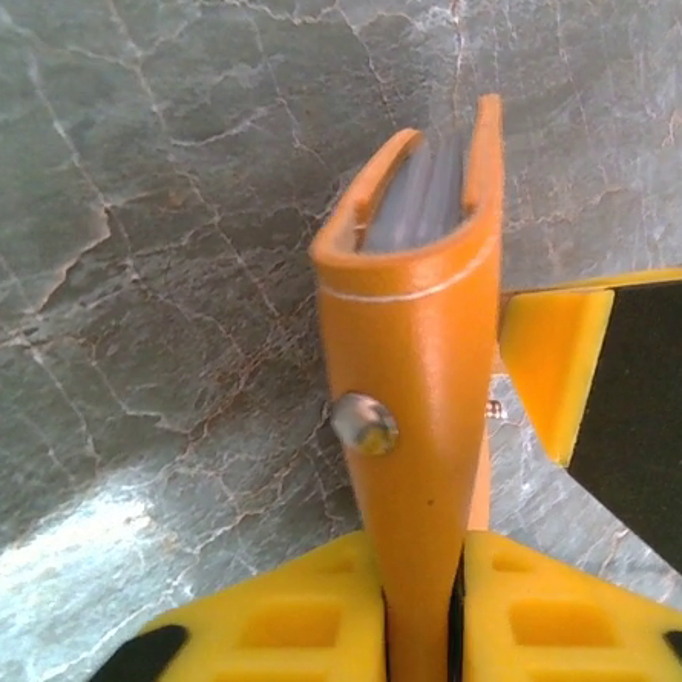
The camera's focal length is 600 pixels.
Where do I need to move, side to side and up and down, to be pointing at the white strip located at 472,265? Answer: 0.004 m to the right / 0.054 m up
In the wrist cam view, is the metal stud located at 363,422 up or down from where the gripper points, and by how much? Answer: 0.041 m up
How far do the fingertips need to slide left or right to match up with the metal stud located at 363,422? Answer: 0.006 m to the left
